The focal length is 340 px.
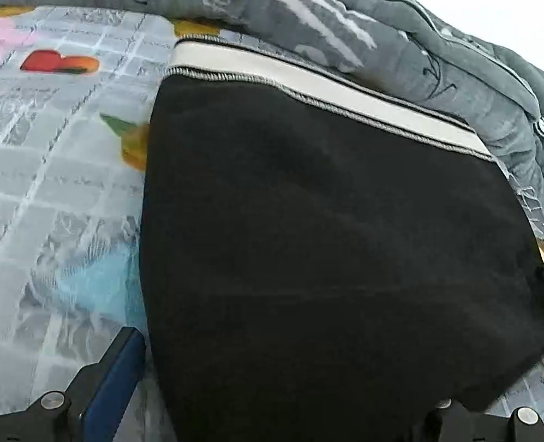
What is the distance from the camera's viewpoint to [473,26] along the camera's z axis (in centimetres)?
62.2

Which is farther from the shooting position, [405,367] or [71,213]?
[71,213]

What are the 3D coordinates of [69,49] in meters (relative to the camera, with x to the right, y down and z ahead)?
(-0.204, -0.184, 0.270)

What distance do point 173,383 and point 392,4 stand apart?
1.624 feet

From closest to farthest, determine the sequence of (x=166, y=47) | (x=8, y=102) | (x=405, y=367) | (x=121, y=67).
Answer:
(x=405, y=367)
(x=8, y=102)
(x=121, y=67)
(x=166, y=47)

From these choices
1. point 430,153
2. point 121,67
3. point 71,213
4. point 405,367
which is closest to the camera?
point 405,367

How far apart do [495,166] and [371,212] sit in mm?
219

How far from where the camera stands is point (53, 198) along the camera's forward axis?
0.142 meters

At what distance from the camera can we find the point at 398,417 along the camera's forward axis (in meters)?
0.101

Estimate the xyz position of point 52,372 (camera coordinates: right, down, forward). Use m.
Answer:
(-0.076, 0.052, 0.089)

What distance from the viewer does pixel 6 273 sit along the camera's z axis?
106 millimetres

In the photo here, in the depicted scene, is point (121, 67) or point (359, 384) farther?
point (121, 67)

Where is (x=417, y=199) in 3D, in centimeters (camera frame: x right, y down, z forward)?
(9.6, -1.5, 20.6)

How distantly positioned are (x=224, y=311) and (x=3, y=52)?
35.0 cm

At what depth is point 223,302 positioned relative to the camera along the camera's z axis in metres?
0.117

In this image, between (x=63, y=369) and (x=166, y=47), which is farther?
(x=166, y=47)

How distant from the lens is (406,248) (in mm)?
172

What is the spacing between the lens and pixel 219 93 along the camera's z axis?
7.75 inches

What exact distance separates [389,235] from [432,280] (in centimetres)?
3.4

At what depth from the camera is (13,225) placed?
0.122 meters

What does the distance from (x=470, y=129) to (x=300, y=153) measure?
251 millimetres

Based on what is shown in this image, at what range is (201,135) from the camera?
174 mm

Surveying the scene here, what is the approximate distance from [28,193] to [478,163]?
0.356 meters
